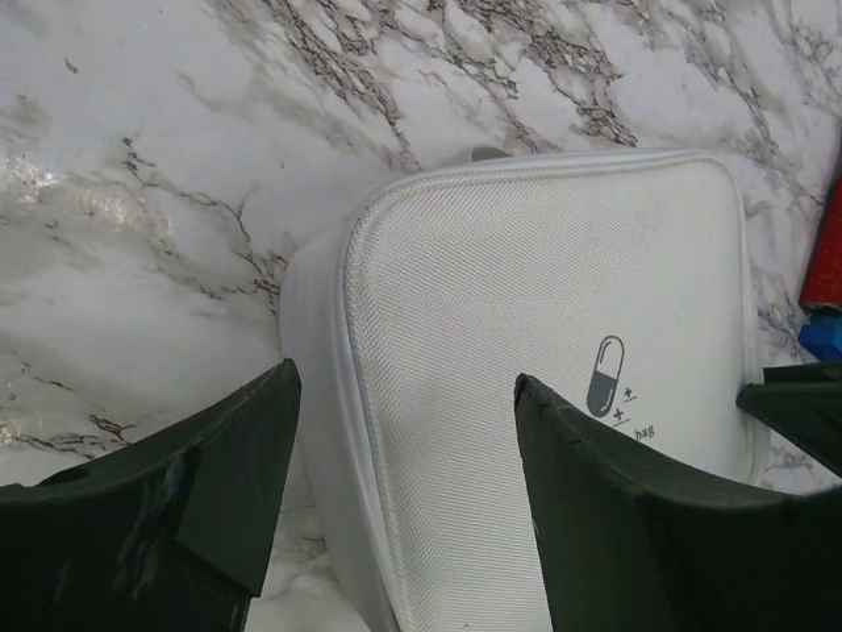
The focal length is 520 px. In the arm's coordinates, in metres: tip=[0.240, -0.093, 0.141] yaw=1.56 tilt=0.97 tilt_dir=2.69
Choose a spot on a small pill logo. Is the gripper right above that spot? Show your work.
Small pill logo: at (612, 352)
Going straight down, the gripper lands at: (348, 372)
Offset right in the image ≈ 0.135 m
Offset up in the image ≈ 0.000 m
Image right, in the arm's axes = (cos(yaw), sin(yaw)) = (cos(1.56), sin(1.56)) = (0.011, 1.000)
Image up, in the arm's axes = (-sin(yaw), cos(yaw)) = (-1.000, 0.011)
Move = offset right × image right + offset up × image up = 0.135 × (0.011, 1.000) + 0.000 × (-1.000, 0.011) = (0.001, 0.135) m
Goal = tip + move = (0.240, -0.093) + (0.001, 0.135) = (0.241, 0.042) m
Length of the move = √(0.001² + 0.135²) = 0.135 m
Lined up (within 0.02 m)? 0.135 ≥ 0.02, so no
